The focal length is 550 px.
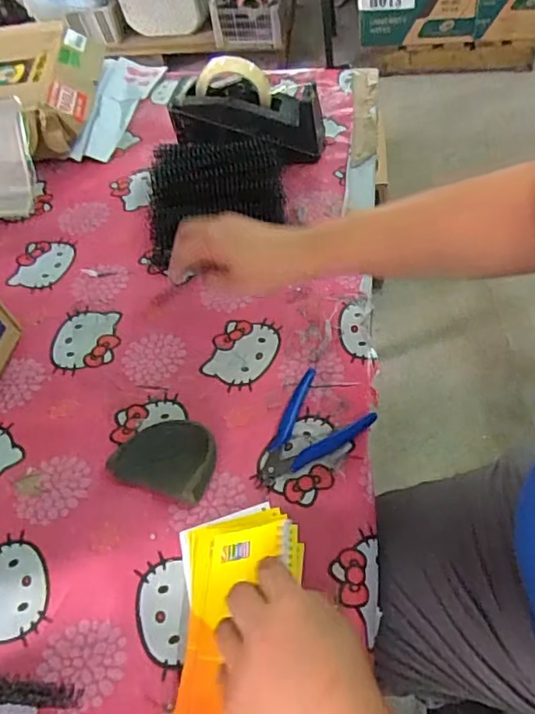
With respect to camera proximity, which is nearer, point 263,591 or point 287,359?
point 263,591

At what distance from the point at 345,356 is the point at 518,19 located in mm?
1921

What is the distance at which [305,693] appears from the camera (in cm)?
29.9

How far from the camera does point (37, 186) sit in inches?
31.61

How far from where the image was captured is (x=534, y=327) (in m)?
1.346

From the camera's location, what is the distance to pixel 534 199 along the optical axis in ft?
1.360

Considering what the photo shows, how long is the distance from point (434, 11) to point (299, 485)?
2001mm

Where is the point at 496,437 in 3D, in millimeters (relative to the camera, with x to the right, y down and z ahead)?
(526, 181, 1222)

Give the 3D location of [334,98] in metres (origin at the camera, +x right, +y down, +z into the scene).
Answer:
(0.107, -0.413, 0.838)

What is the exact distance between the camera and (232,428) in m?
0.546

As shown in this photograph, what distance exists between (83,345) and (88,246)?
6.10 inches

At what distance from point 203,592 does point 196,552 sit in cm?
3.5

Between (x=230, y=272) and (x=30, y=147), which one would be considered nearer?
(x=230, y=272)

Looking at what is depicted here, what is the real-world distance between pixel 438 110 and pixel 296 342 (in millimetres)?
1669

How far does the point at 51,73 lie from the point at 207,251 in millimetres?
549

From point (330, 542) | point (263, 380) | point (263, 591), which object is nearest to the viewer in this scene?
point (263, 591)

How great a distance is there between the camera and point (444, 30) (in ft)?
6.173

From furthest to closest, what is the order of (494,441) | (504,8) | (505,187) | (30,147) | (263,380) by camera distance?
(504,8), (494,441), (30,147), (263,380), (505,187)

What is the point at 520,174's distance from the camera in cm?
41.6

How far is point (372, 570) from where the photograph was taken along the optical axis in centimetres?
46.5

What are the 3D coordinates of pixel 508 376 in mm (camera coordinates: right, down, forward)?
(603, 47, 1316)

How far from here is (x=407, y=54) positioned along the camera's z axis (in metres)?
1.955

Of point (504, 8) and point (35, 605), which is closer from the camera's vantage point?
point (35, 605)
